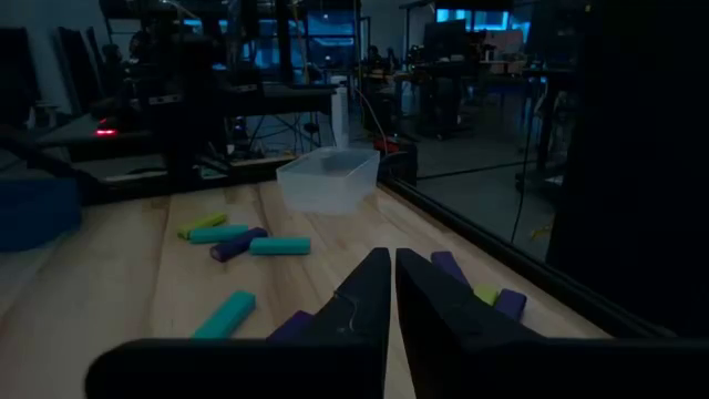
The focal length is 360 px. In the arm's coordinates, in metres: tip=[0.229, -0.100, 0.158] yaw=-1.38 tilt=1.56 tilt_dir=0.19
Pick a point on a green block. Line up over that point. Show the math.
Green block: at (217, 328)
Going straight down, the gripper lands: below the picture
Offset right in the picture ≈ -0.138 m
Offset up in the picture ≈ 0.161 m
Picture right, in the arm's axes = (cos(yaw), sin(yaw)) = (cos(-1.38), sin(-1.38)) = (0.190, -0.982)
Picture up, in the arm's axes = (-sin(yaw), cos(yaw)) = (0.982, 0.190)
Move = offset right · picture right + offset up · picture up = -0.138 · (0.190, -0.982) + 0.161 · (0.982, 0.190) = (0.132, 0.166) m
New position = tip + move = (0.229, -0.100) + (0.132, 0.166) = (0.361, 0.066) m
Length of the move = √(0.132² + 0.166²) = 0.212 m
Lined up before moving (within 0.02 m)? 0.212 ≥ 0.02, so no
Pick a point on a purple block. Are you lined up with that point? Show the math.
Purple block: at (511, 303)
Going straight down, the gripper lands: below the picture
Offset right in the picture ≈ 0.133 m
Offset up in the picture ≈ 0.187 m
Picture right, in the arm's axes = (cos(yaw), sin(yaw)) = (cos(-1.38), sin(-1.38)) = (0.190, -0.982)
Picture up, in the arm's axes = (-sin(yaw), cos(yaw)) = (0.982, 0.190)
Move = offset right · picture right + offset up · picture up = 0.133 · (0.190, -0.982) + 0.187 · (0.982, 0.190) = (0.209, -0.095) m
New position = tip + move = (0.229, -0.100) + (0.209, -0.095) = (0.438, -0.195) m
Length of the move = √(0.209² + (-0.095)²) = 0.230 m
Lined up (within 0.02 m)? 0.230 ≥ 0.02, so no
